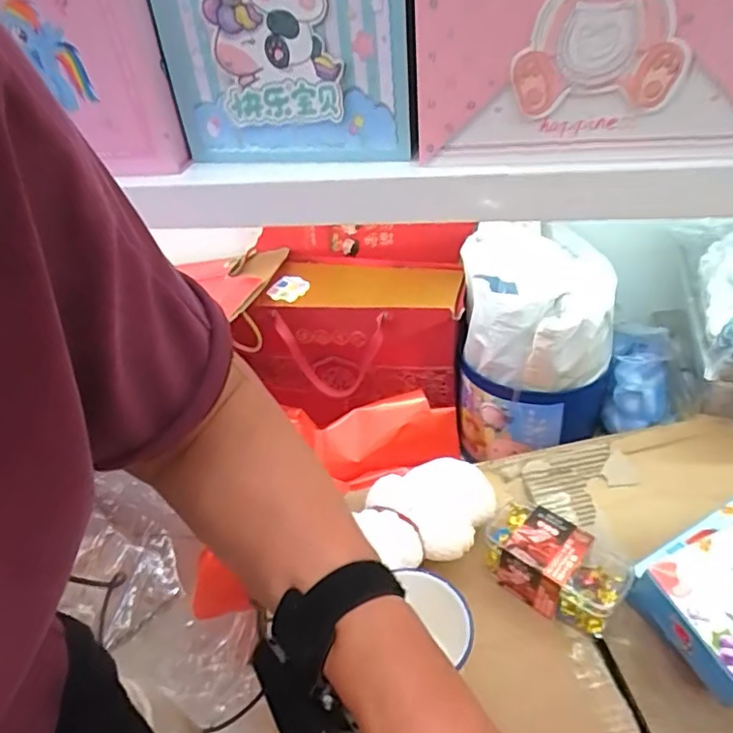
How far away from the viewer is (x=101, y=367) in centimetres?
22.1

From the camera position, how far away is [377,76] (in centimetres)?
53.6

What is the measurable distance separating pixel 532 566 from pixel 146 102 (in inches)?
22.36

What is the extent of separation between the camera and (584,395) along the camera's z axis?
0.691 metres

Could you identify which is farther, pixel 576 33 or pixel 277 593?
pixel 576 33

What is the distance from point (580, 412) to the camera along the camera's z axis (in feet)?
2.333

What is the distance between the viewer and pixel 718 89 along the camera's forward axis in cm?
47.5

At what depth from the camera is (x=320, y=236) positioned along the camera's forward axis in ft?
2.795

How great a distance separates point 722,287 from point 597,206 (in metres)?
0.229

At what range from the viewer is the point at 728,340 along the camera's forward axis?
1.931ft

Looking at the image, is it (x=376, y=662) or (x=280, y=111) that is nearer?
(x=376, y=662)

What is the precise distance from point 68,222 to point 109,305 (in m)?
0.033

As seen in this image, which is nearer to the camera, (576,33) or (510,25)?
(510,25)

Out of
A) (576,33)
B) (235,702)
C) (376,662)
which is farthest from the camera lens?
(235,702)

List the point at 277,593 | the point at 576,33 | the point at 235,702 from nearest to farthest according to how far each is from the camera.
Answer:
the point at 277,593, the point at 576,33, the point at 235,702

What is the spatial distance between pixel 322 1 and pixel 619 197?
12.60 inches

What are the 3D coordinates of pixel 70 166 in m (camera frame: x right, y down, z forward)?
(-0.093, -0.063, 0.180)

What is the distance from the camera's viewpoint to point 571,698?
1.452 ft

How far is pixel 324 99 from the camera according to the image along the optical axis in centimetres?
55.5

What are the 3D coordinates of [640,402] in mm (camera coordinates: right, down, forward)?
(345, 46, 722)

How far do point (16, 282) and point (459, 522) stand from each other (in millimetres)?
425

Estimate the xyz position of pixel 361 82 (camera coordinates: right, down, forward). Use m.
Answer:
(-0.005, -0.268, 0.542)

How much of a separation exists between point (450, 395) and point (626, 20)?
466mm
